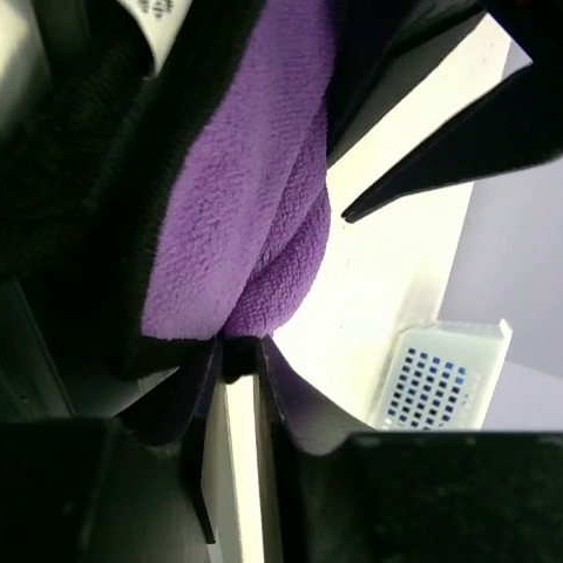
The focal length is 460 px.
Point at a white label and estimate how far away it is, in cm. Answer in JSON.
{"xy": [160, 18], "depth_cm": 7.9}
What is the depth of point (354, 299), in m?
0.317
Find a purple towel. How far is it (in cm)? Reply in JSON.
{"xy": [244, 235], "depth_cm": 11.8}
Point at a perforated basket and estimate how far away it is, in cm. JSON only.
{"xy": [445, 368], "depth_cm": 47.7}
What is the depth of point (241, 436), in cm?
21.6
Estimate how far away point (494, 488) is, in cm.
3.1
